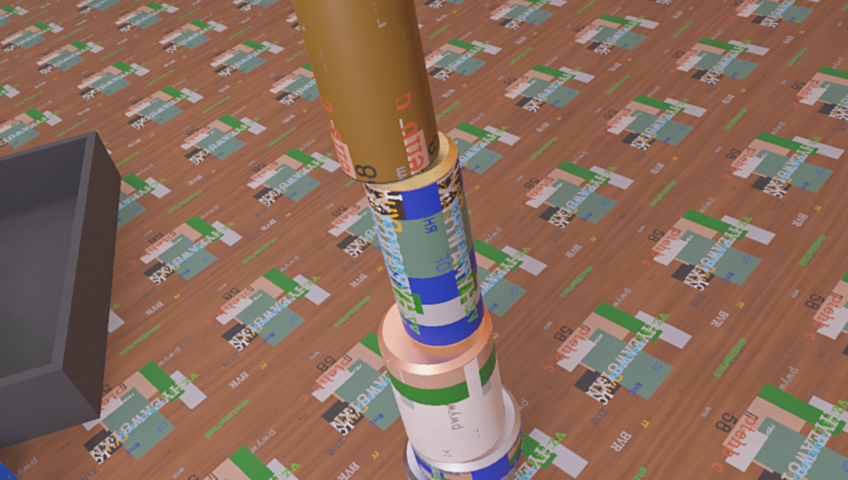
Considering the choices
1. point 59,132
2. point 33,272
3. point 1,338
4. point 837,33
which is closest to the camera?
point 1,338

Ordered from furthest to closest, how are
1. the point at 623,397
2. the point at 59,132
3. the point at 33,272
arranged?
the point at 59,132, the point at 33,272, the point at 623,397

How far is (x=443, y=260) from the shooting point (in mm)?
423

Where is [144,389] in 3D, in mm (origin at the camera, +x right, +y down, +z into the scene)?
(-267, 143, 732)

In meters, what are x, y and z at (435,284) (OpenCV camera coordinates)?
(0.007, 0.025, 0.434)

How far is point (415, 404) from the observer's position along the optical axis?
1.626 ft

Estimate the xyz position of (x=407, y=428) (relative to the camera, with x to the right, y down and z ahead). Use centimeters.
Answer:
(-1.2, 13.2, 53.7)

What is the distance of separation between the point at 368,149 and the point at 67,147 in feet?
2.382

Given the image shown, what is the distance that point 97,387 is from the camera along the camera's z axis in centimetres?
72.9

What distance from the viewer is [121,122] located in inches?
44.02

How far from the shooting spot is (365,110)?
35.1 centimetres

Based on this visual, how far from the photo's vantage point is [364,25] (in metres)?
0.323

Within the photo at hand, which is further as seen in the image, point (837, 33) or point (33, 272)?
point (837, 33)

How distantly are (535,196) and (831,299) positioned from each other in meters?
0.307

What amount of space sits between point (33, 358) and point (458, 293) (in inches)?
21.54

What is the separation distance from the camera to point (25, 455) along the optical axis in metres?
0.697

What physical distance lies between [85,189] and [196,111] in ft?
0.909

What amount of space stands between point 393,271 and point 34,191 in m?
0.730

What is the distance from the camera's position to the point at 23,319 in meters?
0.830

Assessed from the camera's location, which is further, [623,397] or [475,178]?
[475,178]

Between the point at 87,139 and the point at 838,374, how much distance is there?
0.853 meters

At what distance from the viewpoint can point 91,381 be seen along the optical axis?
2.361ft
